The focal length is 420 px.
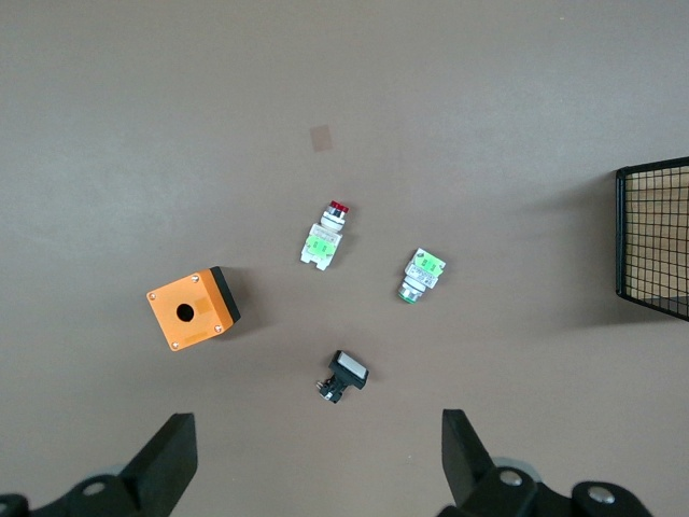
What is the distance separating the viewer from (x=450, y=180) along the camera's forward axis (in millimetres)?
506

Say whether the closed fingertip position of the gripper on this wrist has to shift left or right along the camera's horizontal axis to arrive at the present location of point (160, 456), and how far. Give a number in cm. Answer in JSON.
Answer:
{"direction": "left", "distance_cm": 4.5}

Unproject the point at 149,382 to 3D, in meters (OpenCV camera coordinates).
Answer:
(-0.271, 0.163, 0.565)

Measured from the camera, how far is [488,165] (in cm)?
50.1

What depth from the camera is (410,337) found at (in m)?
0.534

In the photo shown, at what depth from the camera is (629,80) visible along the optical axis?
1.571 feet

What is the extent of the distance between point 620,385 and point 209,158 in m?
0.593

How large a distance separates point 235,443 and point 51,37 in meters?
0.571

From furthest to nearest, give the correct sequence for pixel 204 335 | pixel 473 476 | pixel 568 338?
pixel 568 338, pixel 204 335, pixel 473 476

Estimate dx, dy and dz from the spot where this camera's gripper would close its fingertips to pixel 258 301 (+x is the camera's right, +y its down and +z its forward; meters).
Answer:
(-0.105, -0.013, 0.376)

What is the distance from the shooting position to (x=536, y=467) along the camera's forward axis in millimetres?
547

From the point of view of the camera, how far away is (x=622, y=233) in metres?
0.497

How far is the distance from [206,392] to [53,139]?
0.383 m

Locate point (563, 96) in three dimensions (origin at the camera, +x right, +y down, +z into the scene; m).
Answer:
(0.253, -0.196, 0.485)

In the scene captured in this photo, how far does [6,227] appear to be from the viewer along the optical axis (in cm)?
54.9

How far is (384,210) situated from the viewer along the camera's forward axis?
1.691ft

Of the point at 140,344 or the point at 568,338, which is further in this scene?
the point at 140,344

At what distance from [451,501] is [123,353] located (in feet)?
1.601

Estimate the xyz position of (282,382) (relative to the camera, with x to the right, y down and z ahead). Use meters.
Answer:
(-0.087, 0.159, 0.553)

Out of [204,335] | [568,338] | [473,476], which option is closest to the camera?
[473,476]

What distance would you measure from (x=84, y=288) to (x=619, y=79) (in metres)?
0.715

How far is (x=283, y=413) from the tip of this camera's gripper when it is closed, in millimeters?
425

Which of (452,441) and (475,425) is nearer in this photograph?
(452,441)

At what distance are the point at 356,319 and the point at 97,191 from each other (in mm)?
373

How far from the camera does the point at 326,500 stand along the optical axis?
1.877 ft

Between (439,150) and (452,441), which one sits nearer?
(452,441)

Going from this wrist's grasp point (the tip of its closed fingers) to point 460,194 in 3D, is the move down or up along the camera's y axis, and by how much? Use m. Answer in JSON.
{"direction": "up", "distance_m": 0.146}
